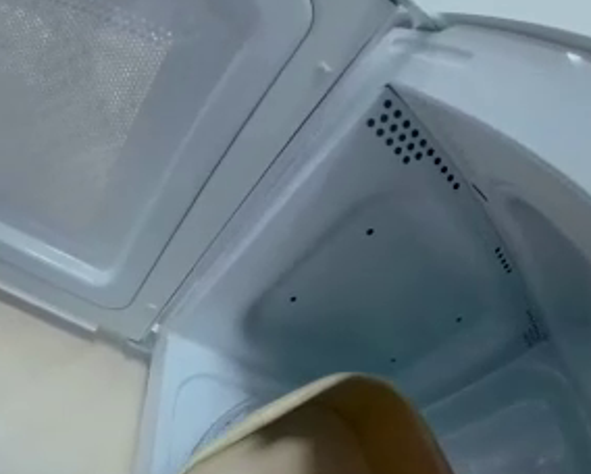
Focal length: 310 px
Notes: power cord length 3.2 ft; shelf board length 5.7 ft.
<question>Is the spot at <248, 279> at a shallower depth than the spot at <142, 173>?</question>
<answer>No.</answer>
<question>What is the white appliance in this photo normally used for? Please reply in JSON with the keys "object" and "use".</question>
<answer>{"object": "microwave oven", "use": "heating food and drinks"}</answer>
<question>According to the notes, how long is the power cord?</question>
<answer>3.2 ft</answer>
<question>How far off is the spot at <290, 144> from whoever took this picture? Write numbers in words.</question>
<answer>Fifteen centimetres.</answer>
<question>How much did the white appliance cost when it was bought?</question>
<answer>Can't tell from the photo.</answer>
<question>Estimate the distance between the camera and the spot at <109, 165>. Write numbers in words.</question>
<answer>Fourteen centimetres.</answer>
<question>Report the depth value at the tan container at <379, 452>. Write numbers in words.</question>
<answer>Fourteen centimetres.</answer>
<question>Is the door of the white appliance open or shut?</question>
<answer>The door is open.</answer>
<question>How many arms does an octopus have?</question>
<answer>Eight arms</answer>
